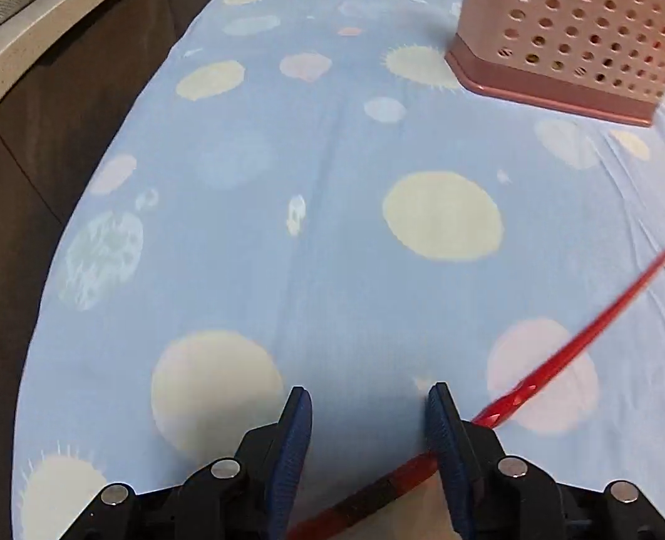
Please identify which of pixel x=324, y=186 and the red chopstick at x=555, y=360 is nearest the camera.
The red chopstick at x=555, y=360
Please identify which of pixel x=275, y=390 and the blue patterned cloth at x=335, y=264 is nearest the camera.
Pixel x=275, y=390
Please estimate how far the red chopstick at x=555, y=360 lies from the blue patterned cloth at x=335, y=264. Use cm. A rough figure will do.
9 centimetres
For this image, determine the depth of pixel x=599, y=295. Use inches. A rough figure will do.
6 inches
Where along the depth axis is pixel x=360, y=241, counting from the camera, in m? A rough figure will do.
0.16 metres
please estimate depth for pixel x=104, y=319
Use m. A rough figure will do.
0.14 metres
